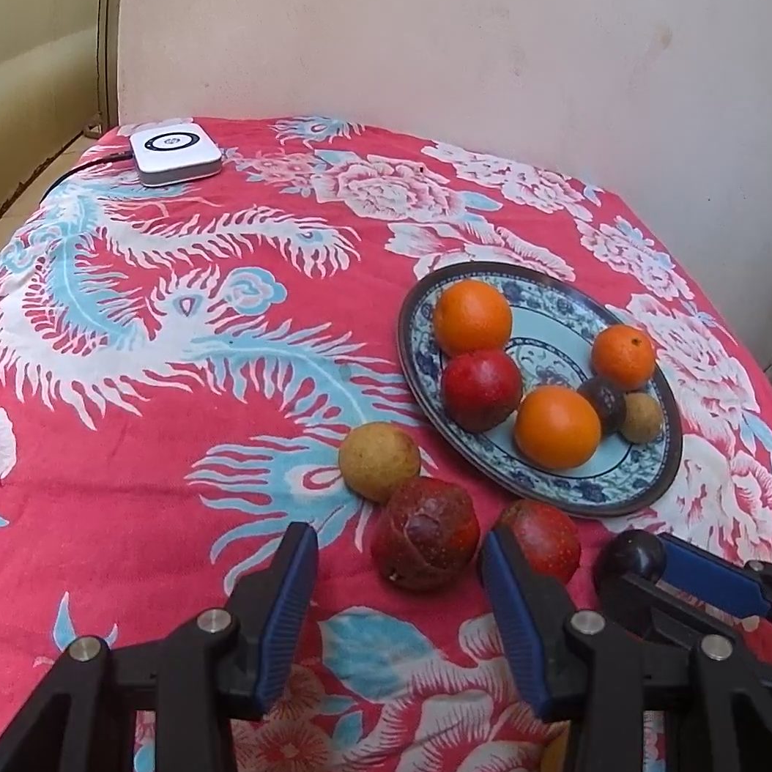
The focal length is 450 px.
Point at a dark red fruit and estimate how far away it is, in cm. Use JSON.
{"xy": [425, 539], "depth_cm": 11.9}
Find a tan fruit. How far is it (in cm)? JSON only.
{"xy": [376, 456], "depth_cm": 13.7}
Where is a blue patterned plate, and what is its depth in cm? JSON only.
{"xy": [559, 321], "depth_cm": 23.5}
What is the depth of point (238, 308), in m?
0.19
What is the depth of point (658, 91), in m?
0.34
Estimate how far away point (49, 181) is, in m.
1.21
